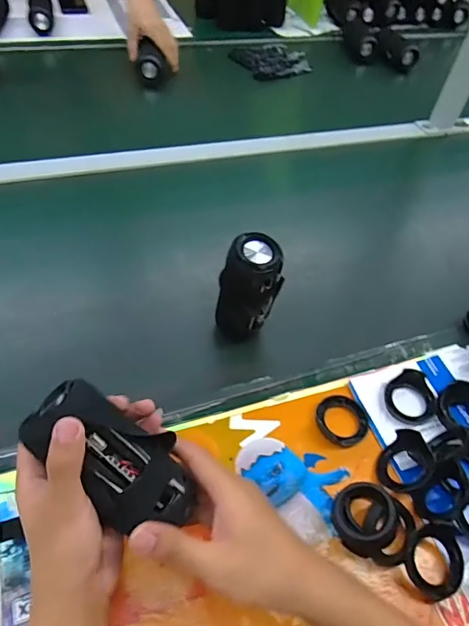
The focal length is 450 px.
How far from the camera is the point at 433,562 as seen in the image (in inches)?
17.79

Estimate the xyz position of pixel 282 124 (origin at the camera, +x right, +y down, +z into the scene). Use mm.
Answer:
(158, -615, 1474)

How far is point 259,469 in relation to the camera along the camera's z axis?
0.489 meters

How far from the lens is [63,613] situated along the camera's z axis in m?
0.311

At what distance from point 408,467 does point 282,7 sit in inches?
54.74

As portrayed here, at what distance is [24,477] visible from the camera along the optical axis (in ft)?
1.162

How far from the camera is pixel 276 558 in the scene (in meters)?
0.336

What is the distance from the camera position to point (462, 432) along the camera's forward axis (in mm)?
491

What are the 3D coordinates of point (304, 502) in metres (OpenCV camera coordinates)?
(0.074, 0.198, 0.472)

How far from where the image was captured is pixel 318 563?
350mm

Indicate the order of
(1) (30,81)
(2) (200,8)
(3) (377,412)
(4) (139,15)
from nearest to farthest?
1. (3) (377,412)
2. (4) (139,15)
3. (1) (30,81)
4. (2) (200,8)

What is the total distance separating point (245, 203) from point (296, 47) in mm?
617

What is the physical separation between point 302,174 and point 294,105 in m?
0.469

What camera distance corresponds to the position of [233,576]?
326 mm

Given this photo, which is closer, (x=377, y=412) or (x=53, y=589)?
(x=53, y=589)

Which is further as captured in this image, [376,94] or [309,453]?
[376,94]

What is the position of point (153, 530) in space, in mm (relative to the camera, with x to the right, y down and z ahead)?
(-60, 161, 334)

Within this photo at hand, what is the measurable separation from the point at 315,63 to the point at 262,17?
218 mm

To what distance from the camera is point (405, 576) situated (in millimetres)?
438

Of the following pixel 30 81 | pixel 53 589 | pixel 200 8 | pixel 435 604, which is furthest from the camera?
pixel 200 8

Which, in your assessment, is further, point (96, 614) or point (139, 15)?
point (139, 15)

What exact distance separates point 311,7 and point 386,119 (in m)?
0.396

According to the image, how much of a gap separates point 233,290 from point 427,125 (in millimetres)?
795
